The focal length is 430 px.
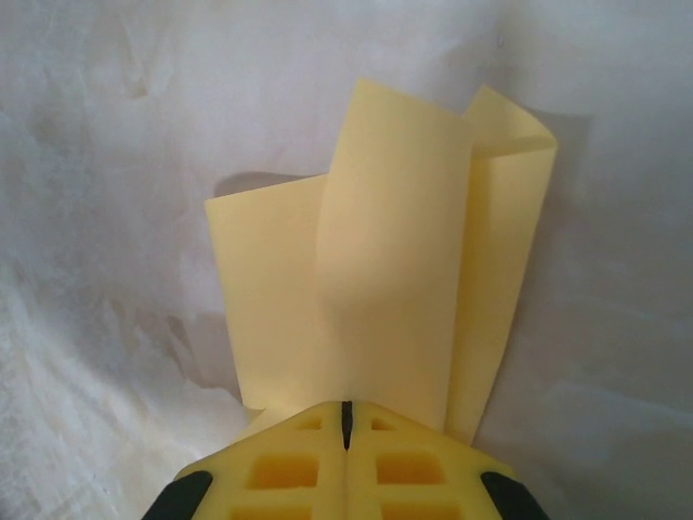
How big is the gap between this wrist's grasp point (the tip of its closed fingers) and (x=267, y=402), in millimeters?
26

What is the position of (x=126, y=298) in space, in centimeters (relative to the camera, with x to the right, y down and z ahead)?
(-7.6, 1.2, 14.6)

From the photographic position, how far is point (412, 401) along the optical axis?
0.084 m

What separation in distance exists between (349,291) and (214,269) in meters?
0.046

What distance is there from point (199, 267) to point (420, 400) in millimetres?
70

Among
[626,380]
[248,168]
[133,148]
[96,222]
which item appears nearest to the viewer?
[626,380]

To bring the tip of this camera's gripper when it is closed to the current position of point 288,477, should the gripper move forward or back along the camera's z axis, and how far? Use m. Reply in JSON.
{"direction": "back", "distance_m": 0.022}

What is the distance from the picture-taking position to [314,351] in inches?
3.75

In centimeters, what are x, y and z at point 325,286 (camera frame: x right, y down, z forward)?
(-0.4, 0.5, 8.9)

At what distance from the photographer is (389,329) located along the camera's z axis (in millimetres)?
83

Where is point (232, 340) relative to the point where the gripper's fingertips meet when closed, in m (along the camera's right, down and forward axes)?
(-0.030, -0.015, 0.018)

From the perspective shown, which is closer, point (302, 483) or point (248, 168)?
point (302, 483)

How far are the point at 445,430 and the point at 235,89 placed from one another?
0.281 ft

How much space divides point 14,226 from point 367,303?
0.646ft

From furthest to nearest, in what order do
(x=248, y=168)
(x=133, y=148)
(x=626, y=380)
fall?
1. (x=133, y=148)
2. (x=248, y=168)
3. (x=626, y=380)

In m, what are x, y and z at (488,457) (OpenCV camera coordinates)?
(0.022, 0.031, 0.067)

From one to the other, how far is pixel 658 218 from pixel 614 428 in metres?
0.032

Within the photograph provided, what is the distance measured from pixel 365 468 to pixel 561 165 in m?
0.054

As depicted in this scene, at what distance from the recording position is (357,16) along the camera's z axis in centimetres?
7.5

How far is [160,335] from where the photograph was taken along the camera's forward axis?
137mm

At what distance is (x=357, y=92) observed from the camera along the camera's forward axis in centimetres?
7.8

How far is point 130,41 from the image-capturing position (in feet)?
0.381

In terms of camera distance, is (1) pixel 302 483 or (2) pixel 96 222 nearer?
(1) pixel 302 483

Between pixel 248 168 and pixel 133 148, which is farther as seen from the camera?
pixel 133 148

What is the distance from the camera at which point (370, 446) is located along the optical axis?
0.071 metres

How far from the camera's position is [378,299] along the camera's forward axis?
0.082m

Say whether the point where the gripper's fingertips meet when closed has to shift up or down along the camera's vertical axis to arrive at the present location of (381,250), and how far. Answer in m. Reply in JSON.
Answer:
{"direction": "up", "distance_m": 0.038}
